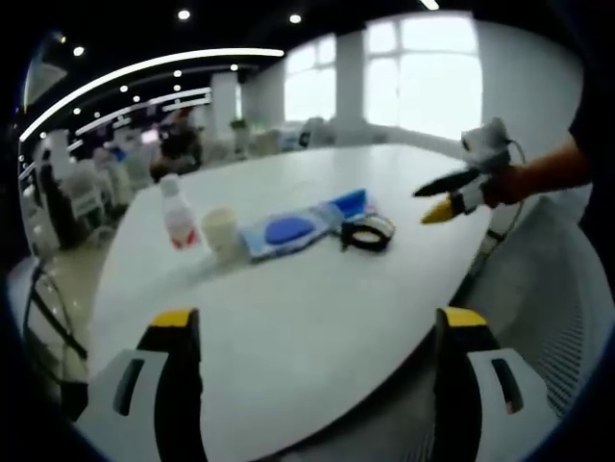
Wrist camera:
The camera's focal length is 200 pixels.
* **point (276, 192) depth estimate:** 65.9 cm
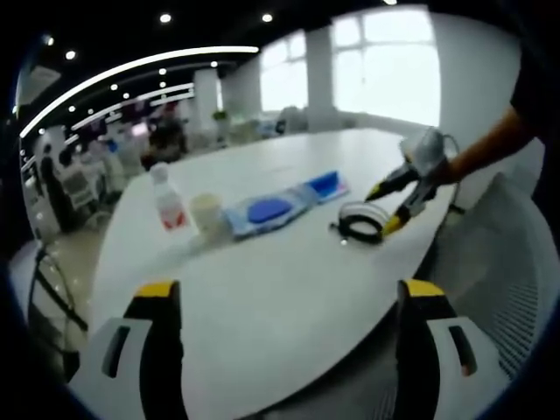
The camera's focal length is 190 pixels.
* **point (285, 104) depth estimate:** 377.1 cm
